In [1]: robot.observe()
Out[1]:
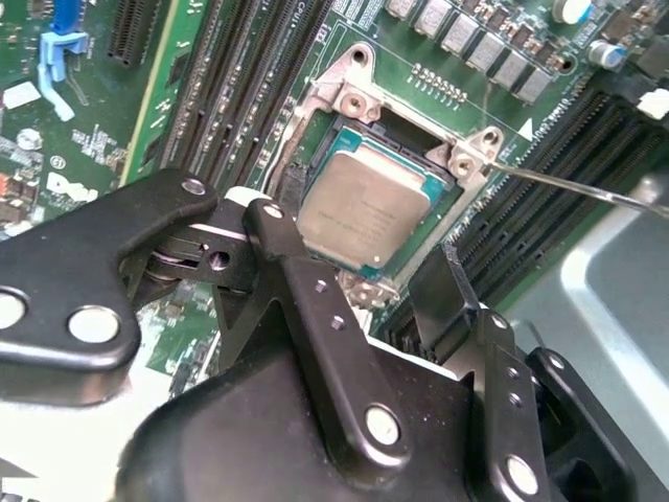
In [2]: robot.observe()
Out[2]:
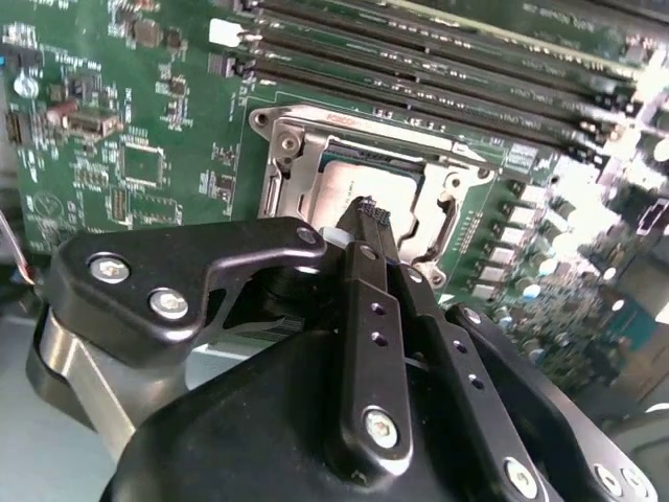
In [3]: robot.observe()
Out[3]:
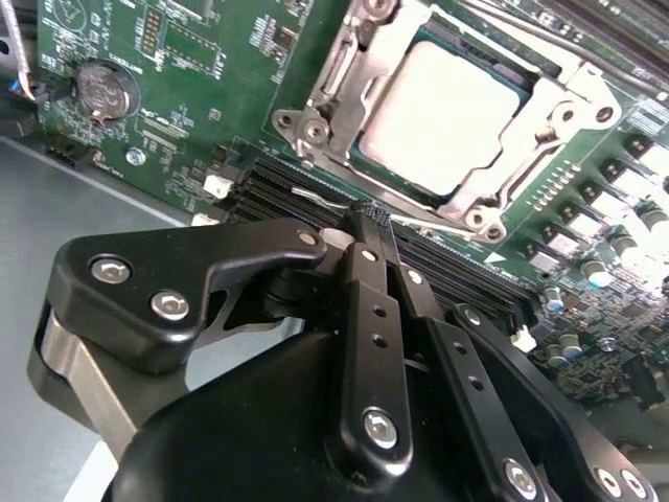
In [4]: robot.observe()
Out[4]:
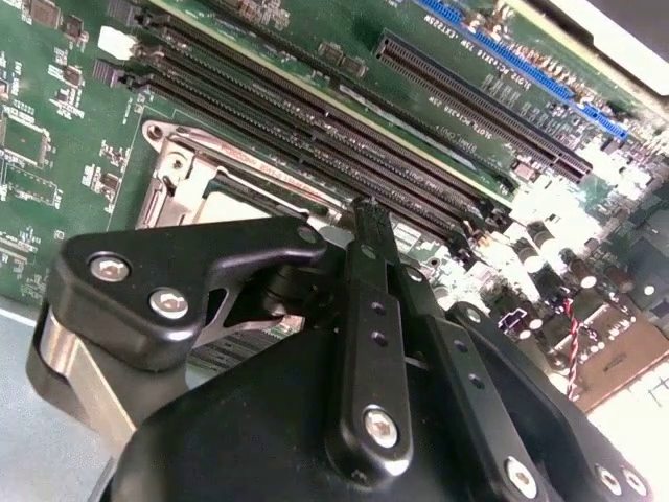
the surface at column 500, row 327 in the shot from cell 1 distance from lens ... 11.6 cm.
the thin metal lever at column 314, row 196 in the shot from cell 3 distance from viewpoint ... 16.9 cm.
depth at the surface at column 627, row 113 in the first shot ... 14.2 cm.
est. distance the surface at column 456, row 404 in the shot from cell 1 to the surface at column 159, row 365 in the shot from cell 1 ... 18.6 cm.
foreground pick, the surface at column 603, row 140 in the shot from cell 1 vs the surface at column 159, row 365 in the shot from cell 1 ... The surface at column 603, row 140 in the shot from cell 1.
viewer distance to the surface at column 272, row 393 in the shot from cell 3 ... 7.1 cm.
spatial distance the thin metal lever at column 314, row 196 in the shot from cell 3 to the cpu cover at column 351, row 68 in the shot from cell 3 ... 5.3 cm.
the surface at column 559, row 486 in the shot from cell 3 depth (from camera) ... 8.2 cm.
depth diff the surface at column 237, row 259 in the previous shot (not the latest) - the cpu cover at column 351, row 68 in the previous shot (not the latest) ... -3.9 cm.
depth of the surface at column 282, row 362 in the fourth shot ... 7.8 cm.
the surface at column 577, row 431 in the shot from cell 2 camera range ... 9.0 cm.
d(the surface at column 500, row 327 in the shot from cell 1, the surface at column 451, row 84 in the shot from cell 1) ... 8.2 cm.
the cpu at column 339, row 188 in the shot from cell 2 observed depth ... 16.8 cm.
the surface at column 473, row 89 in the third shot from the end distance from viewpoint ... 15.5 cm.
